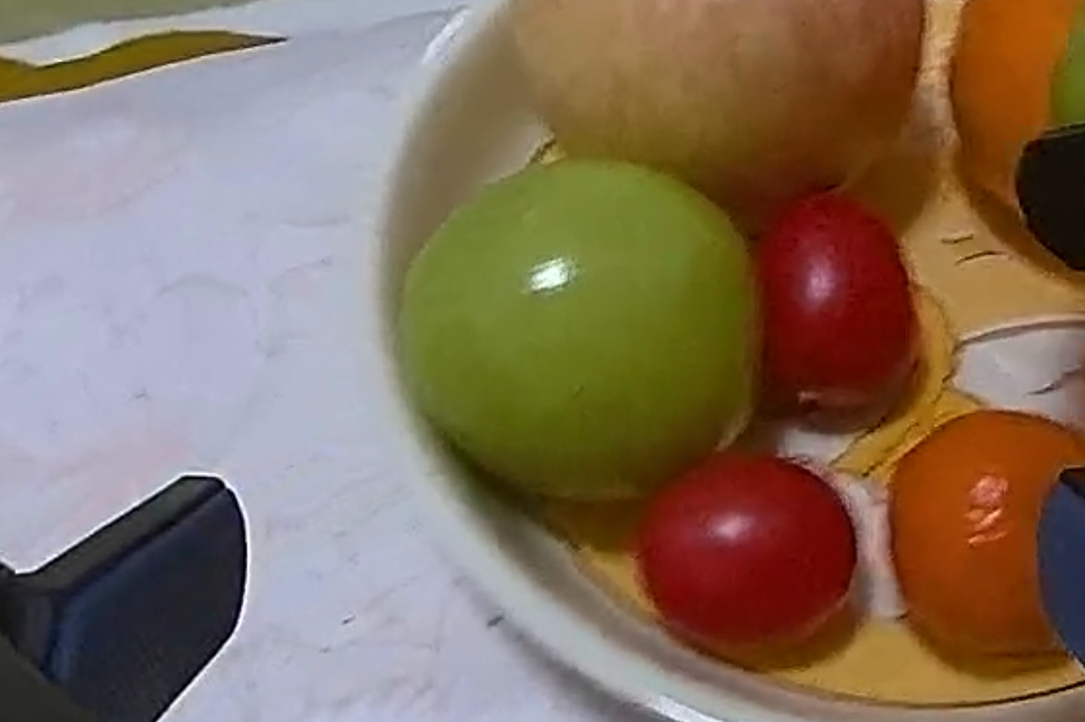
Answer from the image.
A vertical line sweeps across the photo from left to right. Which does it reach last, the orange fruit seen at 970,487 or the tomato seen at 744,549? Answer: the orange fruit
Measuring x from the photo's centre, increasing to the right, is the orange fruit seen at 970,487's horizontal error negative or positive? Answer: positive
